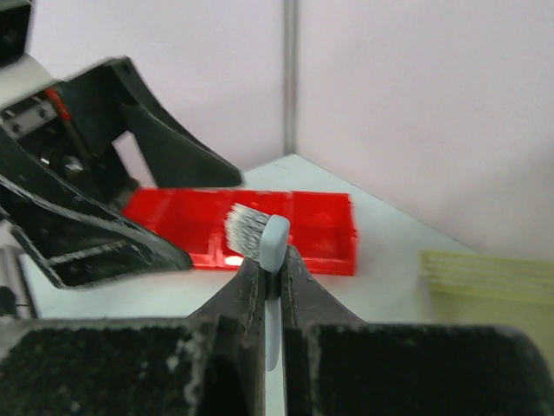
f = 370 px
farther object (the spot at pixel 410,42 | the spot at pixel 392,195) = spot at pixel 392,195
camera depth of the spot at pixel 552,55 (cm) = 53.2
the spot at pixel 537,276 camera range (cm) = 58.3
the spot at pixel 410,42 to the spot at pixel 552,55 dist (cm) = 23.8
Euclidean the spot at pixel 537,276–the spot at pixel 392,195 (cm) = 34.4
